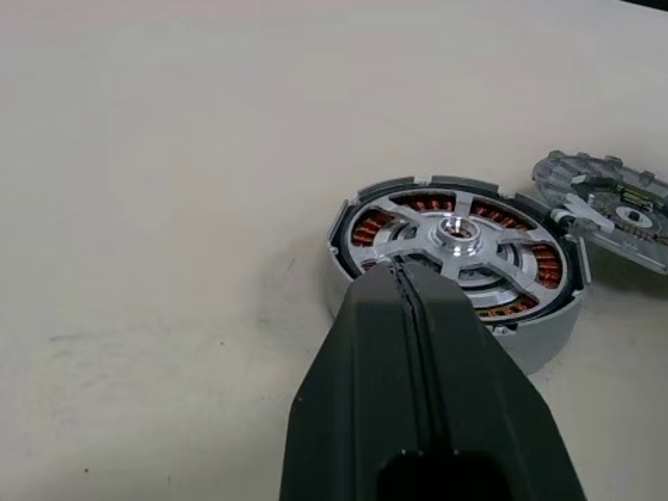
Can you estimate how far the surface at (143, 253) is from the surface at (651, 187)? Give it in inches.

About 8.7 in, straight-line.

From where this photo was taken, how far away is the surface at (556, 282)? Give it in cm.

Somewhere near 18.1 cm.

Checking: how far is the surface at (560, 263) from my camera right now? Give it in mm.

I'd estimate 189 mm.

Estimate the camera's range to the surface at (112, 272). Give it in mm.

Close to 207 mm.

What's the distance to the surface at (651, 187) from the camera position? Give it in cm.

24.3 cm from the camera.

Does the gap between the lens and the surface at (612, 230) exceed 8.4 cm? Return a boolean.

true

